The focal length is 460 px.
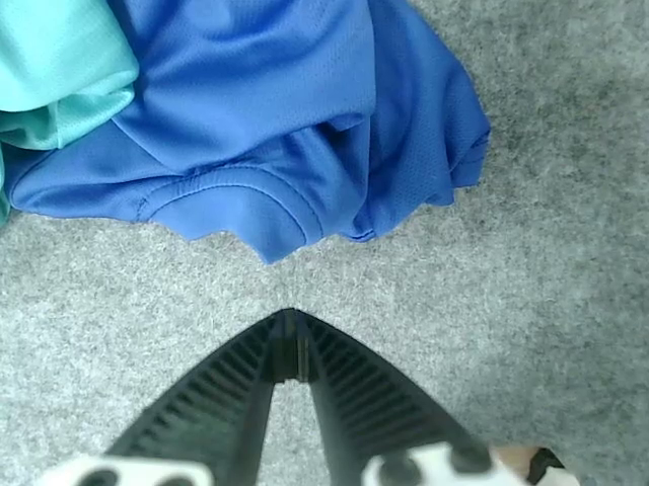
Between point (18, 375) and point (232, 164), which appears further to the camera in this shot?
point (18, 375)

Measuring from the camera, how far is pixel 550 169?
0.187 meters

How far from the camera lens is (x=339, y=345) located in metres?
0.113

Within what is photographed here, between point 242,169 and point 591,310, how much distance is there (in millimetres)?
158

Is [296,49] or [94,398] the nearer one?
[296,49]

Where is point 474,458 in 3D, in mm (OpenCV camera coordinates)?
(24, 34, 73)

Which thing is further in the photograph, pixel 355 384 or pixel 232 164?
pixel 232 164

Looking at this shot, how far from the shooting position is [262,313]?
21.2cm

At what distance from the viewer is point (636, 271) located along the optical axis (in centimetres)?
19.2

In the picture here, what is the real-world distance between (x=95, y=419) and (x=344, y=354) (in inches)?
7.34

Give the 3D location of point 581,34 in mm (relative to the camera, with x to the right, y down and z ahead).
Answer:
(99, -80, 175)

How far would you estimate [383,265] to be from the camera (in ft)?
0.662

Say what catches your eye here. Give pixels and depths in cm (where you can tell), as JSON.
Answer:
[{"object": "pale teal shirt", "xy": [51, 72], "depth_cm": 14.5}, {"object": "crumpled blue mesh shirt", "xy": [284, 111]}]

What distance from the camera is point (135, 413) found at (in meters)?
0.233

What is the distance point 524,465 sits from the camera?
0.215 m

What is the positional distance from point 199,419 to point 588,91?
18.3 cm

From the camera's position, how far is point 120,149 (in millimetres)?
188

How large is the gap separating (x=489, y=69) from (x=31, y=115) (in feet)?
0.599
